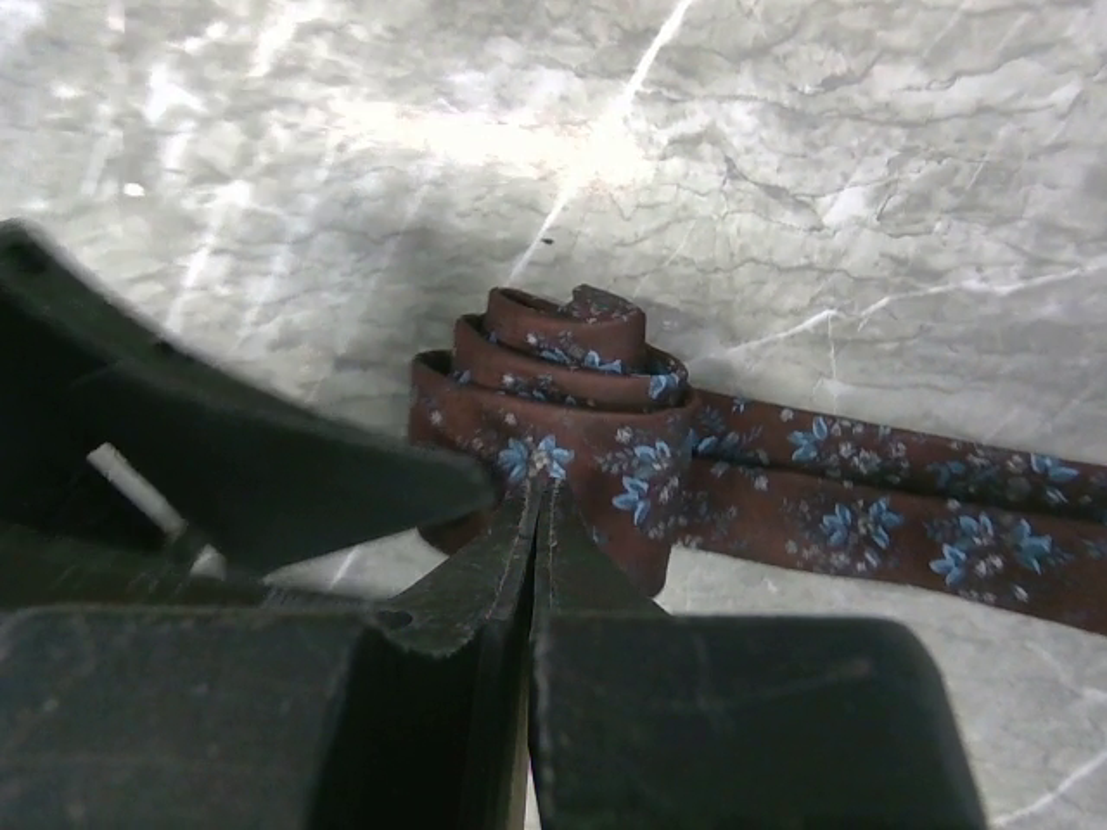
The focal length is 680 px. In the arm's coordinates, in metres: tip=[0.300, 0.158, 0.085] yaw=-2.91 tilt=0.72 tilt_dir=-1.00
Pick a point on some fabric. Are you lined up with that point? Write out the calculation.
Fabric: at (550, 389)
Where the gripper would land if lowered vertically: (617, 425)
Gap right in the image ≈ -0.006 m
Gap up in the image ≈ 0.020 m
Image right, in the arm's axes = (cos(yaw), sin(yaw)) = (cos(-2.91), sin(-2.91)) = (-0.973, -0.230)
Image up, in the arm's axes = (-sin(yaw), cos(yaw)) = (0.230, -0.973)
Move = gap right × image right + gap up × image up = -0.006 × (-0.973, -0.230) + 0.020 × (0.230, -0.973) = (0.010, -0.018) m
New position = tip + move = (0.300, 0.158) + (0.010, -0.018) = (0.310, 0.140) m
Length of the move = √(0.010² + (-0.018)²) = 0.021 m
Lined up (within 0.02 m)? 0.021 ≥ 0.02, so no
